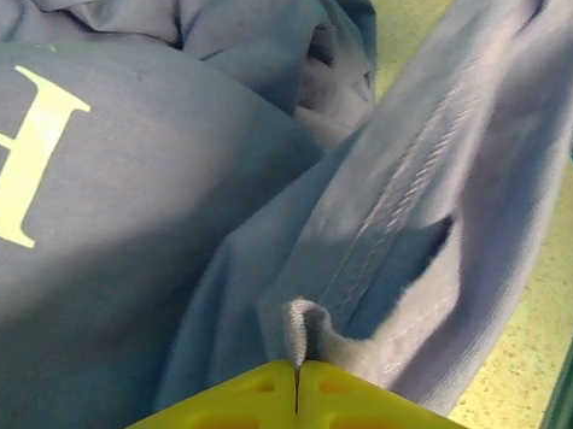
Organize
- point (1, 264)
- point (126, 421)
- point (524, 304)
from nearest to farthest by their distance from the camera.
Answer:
point (1, 264), point (126, 421), point (524, 304)

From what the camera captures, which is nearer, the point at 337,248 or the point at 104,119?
the point at 337,248

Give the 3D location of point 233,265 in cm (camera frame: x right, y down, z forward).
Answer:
(-1.6, 1.5, 14.1)

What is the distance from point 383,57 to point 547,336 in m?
0.263

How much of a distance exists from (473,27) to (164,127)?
4.04 inches

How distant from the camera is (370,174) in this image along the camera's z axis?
0.128 m

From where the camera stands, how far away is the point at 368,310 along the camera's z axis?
11.9 centimetres

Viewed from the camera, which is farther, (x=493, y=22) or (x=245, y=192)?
(x=245, y=192)

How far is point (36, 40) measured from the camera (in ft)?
0.619

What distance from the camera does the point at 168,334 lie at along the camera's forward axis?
0.159 metres

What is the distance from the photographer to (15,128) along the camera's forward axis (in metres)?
0.124

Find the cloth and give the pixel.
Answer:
(436, 205)

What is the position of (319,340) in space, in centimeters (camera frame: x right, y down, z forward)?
(0.6, 2.5, 9.3)

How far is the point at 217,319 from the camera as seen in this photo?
13.8 cm

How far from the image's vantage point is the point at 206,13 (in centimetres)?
22.2

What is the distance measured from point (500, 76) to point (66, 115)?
0.132 meters

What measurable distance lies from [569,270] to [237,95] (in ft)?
1.291

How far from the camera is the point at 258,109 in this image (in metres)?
0.197
